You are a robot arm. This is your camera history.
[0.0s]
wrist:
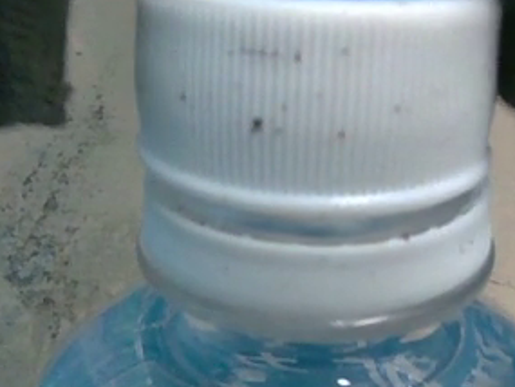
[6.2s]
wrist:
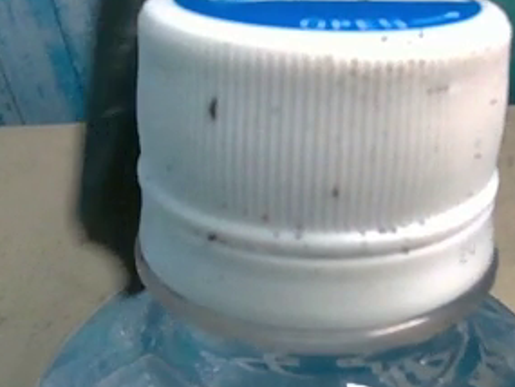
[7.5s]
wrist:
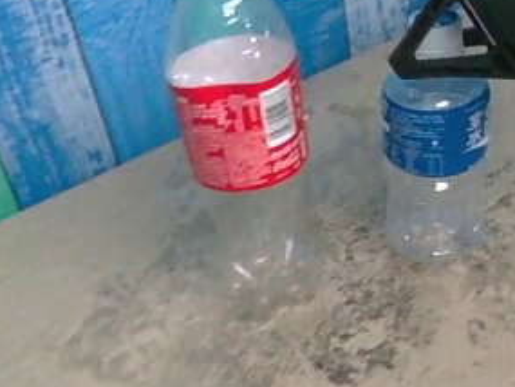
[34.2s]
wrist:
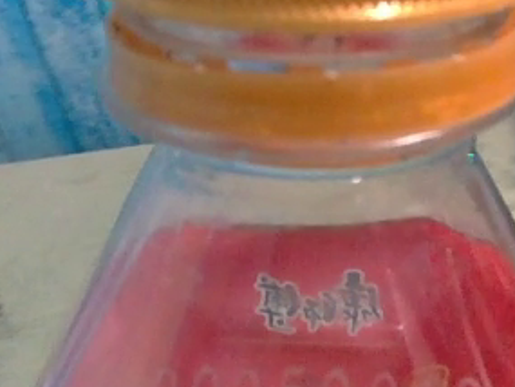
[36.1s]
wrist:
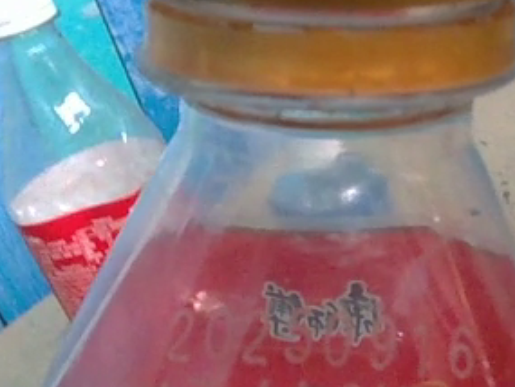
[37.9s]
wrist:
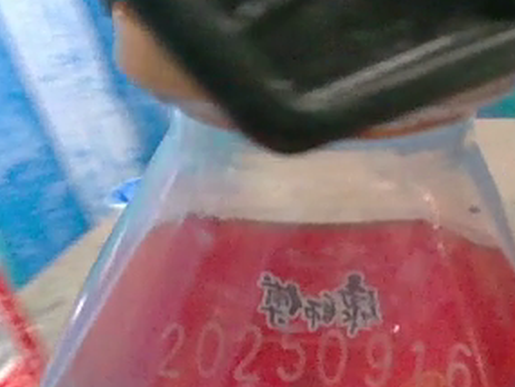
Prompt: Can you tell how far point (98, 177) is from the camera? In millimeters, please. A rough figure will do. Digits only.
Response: 729

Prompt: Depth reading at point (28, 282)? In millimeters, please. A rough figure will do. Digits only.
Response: 662

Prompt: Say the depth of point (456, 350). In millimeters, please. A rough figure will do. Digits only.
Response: 62

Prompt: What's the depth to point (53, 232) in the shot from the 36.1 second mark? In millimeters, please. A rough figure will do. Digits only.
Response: 288

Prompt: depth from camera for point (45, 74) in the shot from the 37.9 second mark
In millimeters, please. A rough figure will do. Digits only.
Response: 674

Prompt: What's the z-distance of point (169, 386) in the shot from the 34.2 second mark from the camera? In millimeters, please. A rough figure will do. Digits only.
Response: 60

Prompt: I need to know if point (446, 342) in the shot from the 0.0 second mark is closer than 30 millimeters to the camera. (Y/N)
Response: N

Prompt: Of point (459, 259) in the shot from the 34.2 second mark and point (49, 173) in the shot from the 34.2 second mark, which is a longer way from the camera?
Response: point (49, 173) in the shot from the 34.2 second mark

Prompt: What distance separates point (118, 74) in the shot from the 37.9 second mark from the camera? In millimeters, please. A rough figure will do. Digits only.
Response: 746

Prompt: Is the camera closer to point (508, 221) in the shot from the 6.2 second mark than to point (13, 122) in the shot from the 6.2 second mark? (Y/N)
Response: Y

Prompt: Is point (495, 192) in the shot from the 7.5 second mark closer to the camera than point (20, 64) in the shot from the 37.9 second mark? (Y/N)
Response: Y

